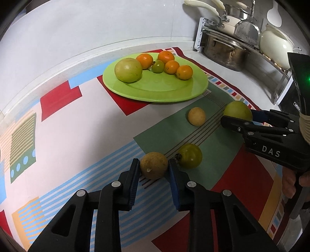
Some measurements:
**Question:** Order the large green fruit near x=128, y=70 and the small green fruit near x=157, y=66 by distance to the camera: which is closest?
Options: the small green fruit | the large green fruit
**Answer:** the large green fruit

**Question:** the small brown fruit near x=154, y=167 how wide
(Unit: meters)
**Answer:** 0.026 m

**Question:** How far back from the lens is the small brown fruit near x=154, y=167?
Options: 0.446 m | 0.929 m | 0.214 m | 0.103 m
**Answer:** 0.103 m

